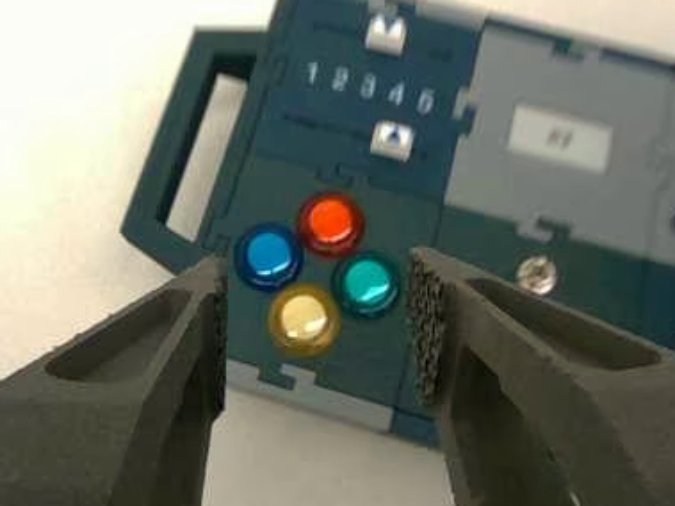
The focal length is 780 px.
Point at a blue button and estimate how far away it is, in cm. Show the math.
Position in the image: (268, 253)
Edges: (235, 257), (301, 257)
Size in the image = 301 - 235 = 66 px
True size ≈ 3.1 cm
Distance from the camera = focal length · true size / size in the image = 780 · 3.1 / 66 = 36.6 cm
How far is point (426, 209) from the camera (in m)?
0.379
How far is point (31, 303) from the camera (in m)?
0.454
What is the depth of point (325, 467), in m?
0.418
